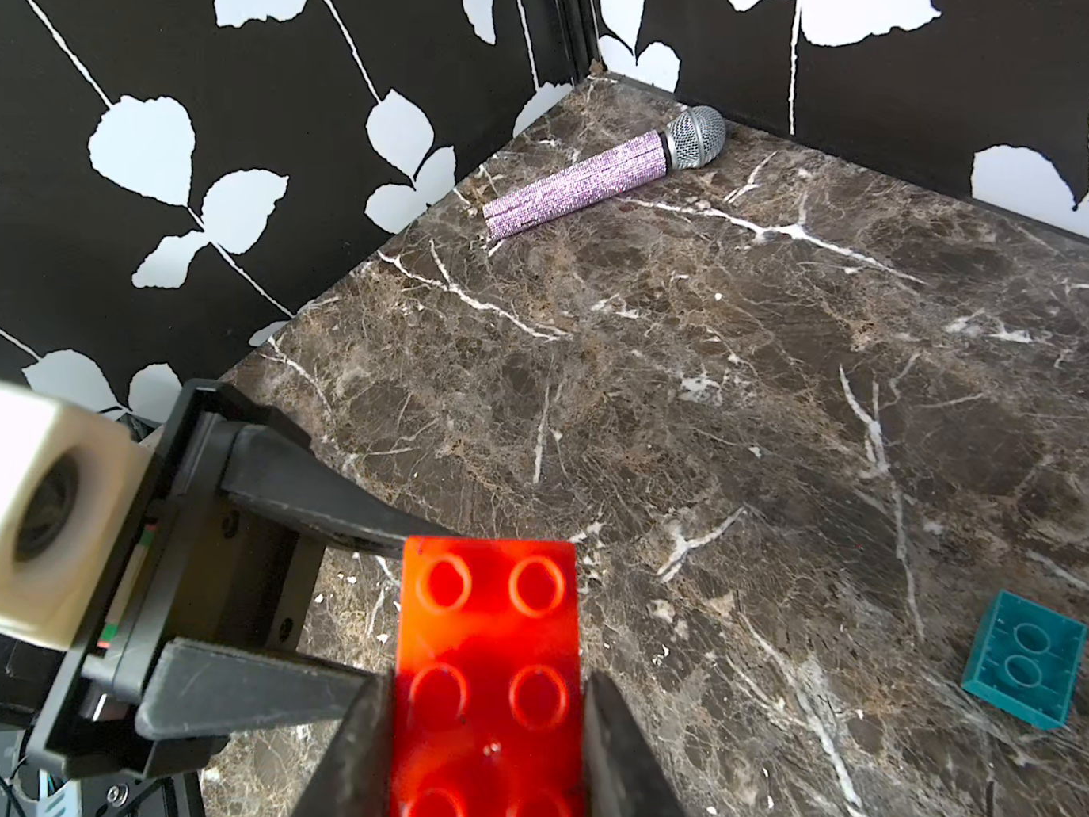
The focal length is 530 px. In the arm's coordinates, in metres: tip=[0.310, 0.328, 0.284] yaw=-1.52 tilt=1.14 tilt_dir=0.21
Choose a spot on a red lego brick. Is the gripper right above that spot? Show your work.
Red lego brick: at (488, 795)
Going straight down, the gripper lands at: (481, 702)
Gap right in the image ≈ 0.003 m
Gap up in the image ≈ -0.012 m
Image right, in the arm's axes = (cos(yaw), sin(yaw)) = (cos(-1.52), sin(-1.52)) = (0.051, -0.999)
Image up, in the arm's axes = (-sin(yaw), cos(yaw)) = (0.999, 0.051)
Move = gap right × image right + gap up × image up = 0.003 × (0.051, -0.999) + (-0.012) × (0.999, 0.051) = (-0.012, -0.004) m
New position = tip + move = (0.310, 0.328) + (-0.012, -0.004) = (0.298, 0.324) m
Distance to move = √((-0.012)² + (-0.004)²) = 0.013 m
Lined up (within 0.02 m)? 0.013 < 0.02, so yes
